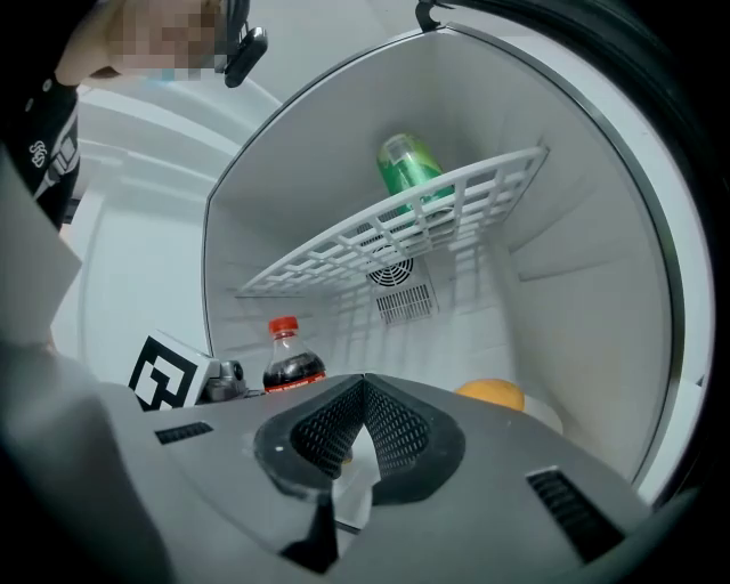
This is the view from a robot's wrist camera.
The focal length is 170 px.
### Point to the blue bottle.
I can't find the blue bottle in this picture.

### I'm wondering how far the spot at 314,420 is from the bottle near 290,363. Report lengths in mm. Reply in plain English.
About 89 millimeters apart.

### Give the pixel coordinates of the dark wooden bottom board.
I don't see any dark wooden bottom board in this image.

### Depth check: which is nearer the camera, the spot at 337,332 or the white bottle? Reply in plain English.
I can't tell, because I don't see any white bottle.

### I want to know how far the green can near 410,167 is from the spot at 343,300. Report lengths in mm. Reply in plain English.
Best guess: 247 millimeters.

